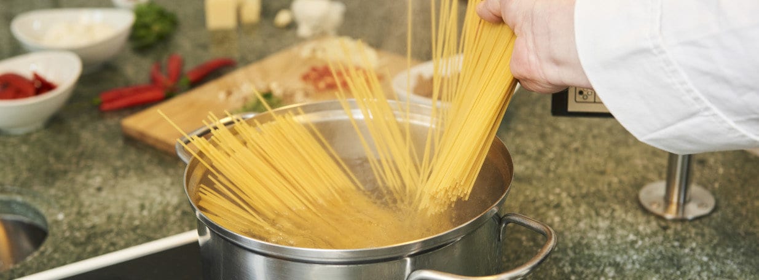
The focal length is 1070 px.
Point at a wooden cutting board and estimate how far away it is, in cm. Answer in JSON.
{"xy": [232, 96], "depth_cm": 125.4}
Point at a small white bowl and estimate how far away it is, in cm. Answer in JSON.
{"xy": [414, 74], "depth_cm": 121.7}
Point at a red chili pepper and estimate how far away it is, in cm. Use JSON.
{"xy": [135, 99], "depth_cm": 124.0}
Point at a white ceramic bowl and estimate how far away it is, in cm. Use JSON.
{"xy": [88, 51], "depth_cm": 130.3}
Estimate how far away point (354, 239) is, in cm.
83.6
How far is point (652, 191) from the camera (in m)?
1.04
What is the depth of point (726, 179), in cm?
105.6
